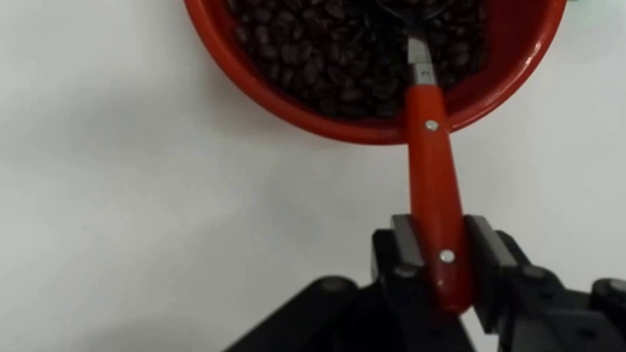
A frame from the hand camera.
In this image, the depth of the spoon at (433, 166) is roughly 16 cm.
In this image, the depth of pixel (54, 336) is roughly 25 cm.
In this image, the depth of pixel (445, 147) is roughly 17 cm.
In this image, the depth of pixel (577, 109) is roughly 26 cm.
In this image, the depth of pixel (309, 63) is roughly 23 cm.
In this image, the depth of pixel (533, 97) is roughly 26 cm.
